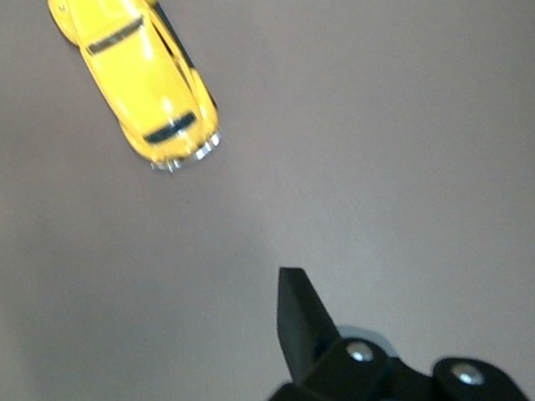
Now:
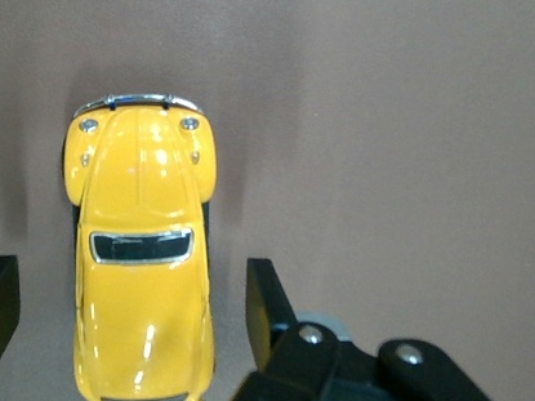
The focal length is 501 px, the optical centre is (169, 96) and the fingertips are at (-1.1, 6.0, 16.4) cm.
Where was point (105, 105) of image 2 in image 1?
out of view
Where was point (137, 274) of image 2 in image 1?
[119, 49]
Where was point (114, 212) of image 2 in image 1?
[93, 27]
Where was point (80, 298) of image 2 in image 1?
[101, 87]
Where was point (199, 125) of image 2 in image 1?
out of view
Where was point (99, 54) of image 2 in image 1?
out of view
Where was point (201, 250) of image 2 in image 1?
[155, 22]
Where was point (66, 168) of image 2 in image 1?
[56, 21]
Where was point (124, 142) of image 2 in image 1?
out of view
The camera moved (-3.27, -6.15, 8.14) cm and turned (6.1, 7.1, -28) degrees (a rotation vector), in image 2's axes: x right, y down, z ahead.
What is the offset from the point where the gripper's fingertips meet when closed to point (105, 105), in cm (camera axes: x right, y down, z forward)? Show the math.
In image 1: out of view, so can't triangulate
Depth by eye ≈ 15.9 cm
Right of the camera = (x - centre x) × depth / focal length = (105 - 169) × 15.9 / 501 = -2.0 cm
Down from the camera = (y - centre y) × depth / focal length = (105 - 96) × 15.9 / 501 = 0.3 cm
From the fingertips = (right, down, depth) - fingertips = (-2.0, 0.3, 15.9) - (-1.1, 6.0, 16.4) = (-0.9, -5.7, -0.5) cm
Between the fingers? no
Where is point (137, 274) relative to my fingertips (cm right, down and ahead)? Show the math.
In image 1: (119, 49)
Lens distortion: small
With the camera's turn undone = (119, 49) rotated by (-6.1, -7.1, 28) degrees = (74, 67)
Parallax in y = 67 - 274 = -207 px
Pixels from centre = 67 - 96 = -29 px
Depth = (focal length × move down - pixels from centre × move ahead) / parallax = (501 × (-6.15) - (-29) × 8.14) / (-207) = (-3081.15 - (-236.06)) / (-207) = -2845.09 / (-207) = 13.7 cm
Right of the camera = (x - centre x) × depth / focal length = (137 - 169) × 13.7 / 501 = -0.9 cm
Down from the camera = (y - centre y) × depth / focal length = (274 - 96) × 13.7 / 501 = 4.9 cm
From the fingertips = (right, down, depth) - fingertips = (-0.9, 4.9, 13.7) - (-1.1, 6.0, 16.4) = (0.2, -1.1, -2.7) cm
Between the fingers? maybe
